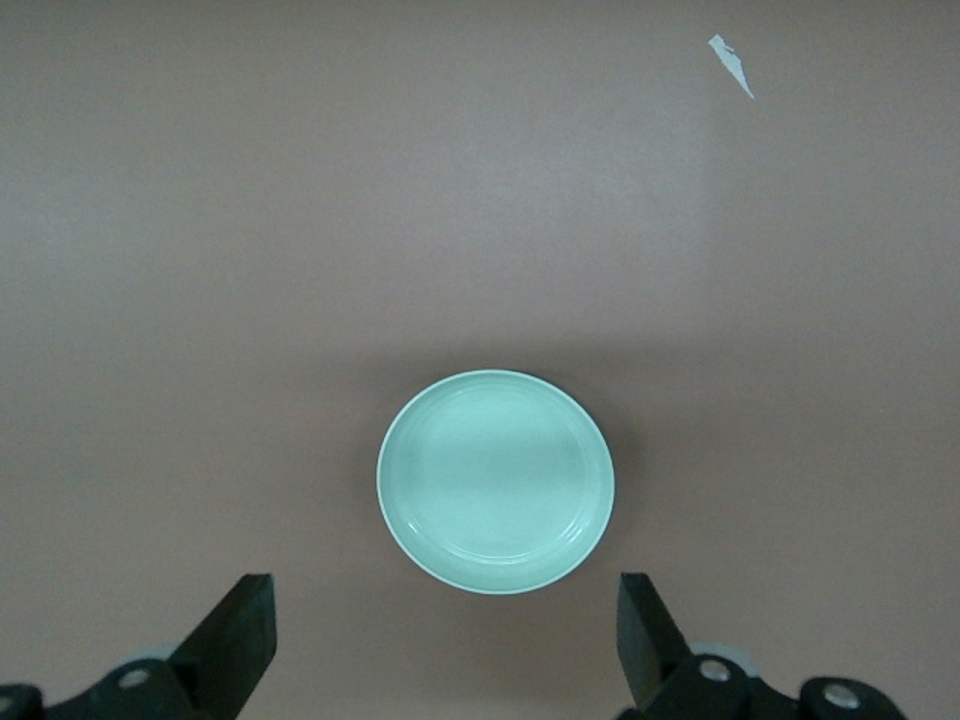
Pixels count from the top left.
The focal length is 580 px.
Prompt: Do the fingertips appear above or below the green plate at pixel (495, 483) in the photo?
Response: below

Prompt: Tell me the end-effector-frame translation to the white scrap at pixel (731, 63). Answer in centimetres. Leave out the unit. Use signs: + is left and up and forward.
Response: (-19.5, 26.5, 29.3)

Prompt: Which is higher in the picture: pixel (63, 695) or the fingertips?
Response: the fingertips

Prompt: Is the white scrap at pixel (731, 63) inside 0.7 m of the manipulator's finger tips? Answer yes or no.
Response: yes

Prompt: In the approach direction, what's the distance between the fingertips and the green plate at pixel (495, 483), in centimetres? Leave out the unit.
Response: 33.2

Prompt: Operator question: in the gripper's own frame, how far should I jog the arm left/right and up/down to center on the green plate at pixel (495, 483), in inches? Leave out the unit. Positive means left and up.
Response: (-0.8, -2.7)

